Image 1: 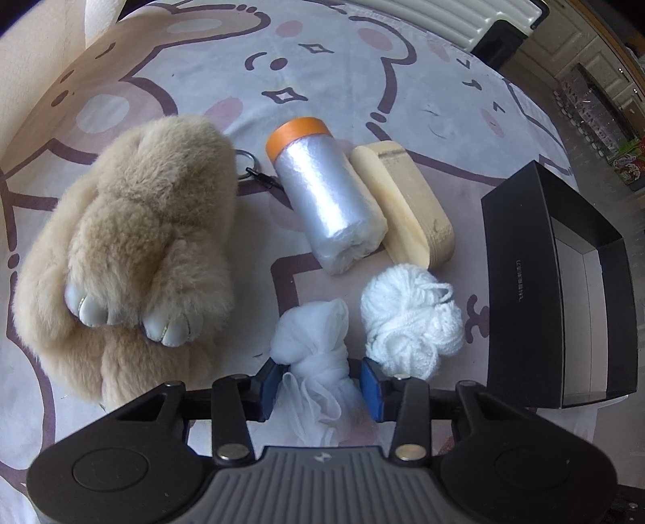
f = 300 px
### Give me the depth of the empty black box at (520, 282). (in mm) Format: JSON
{"estimate_mm": 181}

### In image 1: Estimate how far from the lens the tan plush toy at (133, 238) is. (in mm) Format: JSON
{"estimate_mm": 96}

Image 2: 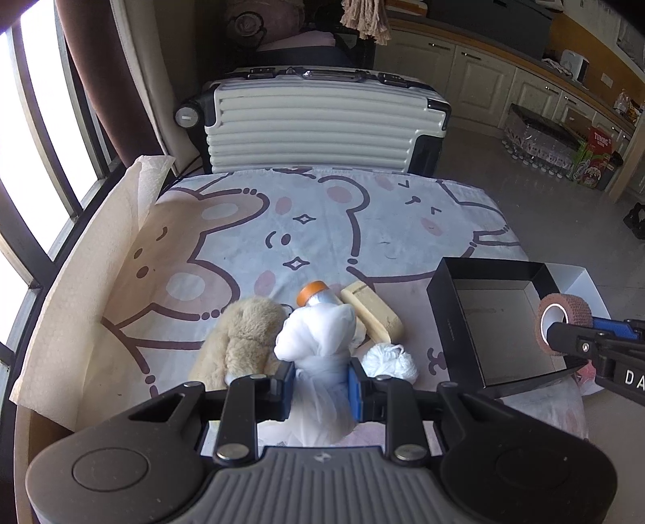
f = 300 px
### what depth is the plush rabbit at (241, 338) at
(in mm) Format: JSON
{"estimate_mm": 288}

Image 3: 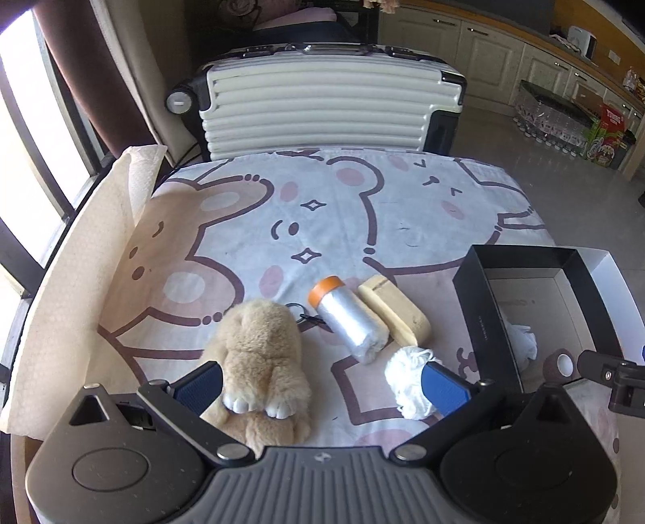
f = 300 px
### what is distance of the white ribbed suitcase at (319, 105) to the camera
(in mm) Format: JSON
{"estimate_mm": 454}

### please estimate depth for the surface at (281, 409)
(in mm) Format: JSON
{"estimate_mm": 237}

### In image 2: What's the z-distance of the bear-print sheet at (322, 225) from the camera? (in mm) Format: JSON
{"estimate_mm": 493}

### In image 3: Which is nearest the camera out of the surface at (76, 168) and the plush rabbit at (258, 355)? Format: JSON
{"estimate": "plush rabbit at (258, 355)"}

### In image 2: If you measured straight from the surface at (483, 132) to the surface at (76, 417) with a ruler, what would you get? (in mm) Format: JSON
{"estimate_mm": 1878}

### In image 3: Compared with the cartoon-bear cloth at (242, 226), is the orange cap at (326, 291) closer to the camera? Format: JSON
{"estimate": true}

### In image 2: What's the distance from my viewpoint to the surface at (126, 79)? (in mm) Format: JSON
{"estimate_mm": 333}

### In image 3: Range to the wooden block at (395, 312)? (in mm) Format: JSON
{"estimate_mm": 297}

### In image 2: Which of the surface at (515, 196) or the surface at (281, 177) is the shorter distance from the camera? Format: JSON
{"estimate": "surface at (281, 177)"}

